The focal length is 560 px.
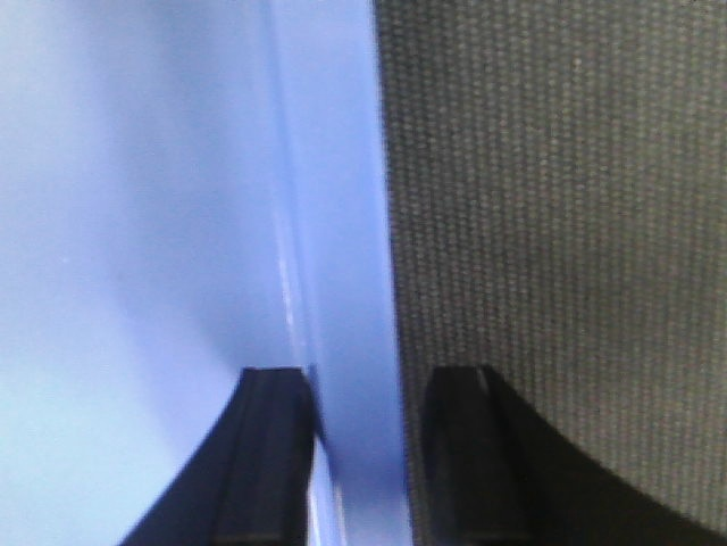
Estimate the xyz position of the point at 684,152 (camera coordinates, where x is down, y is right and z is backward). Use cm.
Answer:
(-2.0, 6.4, -11.4)

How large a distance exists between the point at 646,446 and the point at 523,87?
0.088m

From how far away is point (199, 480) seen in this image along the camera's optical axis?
3.04 inches

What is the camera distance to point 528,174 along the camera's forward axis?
116 mm

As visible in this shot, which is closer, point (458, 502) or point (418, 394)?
point (458, 502)

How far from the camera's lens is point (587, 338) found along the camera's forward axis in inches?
4.97

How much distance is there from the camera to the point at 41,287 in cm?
12.4

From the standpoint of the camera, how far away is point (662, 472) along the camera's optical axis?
0.441 ft

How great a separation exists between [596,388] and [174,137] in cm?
10.7

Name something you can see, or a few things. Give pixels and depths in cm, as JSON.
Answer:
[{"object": "tray wall", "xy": [341, 226], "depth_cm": 9.0}]

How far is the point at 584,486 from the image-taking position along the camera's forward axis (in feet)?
0.235

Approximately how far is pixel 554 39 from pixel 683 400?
0.086 m

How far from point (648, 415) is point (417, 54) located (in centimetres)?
9.6

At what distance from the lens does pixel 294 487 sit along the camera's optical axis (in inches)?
3.13

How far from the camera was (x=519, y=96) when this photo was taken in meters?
0.112

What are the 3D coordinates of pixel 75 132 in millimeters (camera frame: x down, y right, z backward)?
(-24, -57, -112)

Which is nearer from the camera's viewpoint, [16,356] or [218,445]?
[218,445]

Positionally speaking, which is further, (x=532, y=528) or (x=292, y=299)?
(x=292, y=299)
